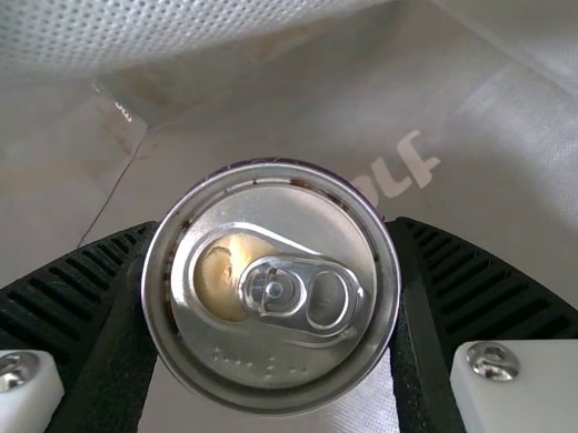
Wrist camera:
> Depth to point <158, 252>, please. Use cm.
Maybe 9.5 centimeters.
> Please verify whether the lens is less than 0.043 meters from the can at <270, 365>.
No.
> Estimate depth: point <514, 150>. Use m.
Roughly 0.252 meters from the viewpoint.
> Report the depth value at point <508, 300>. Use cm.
8.1 centimeters.
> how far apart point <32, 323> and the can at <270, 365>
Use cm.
It's about 4.6 centimeters.
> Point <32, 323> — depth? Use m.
That's 0.079 meters.
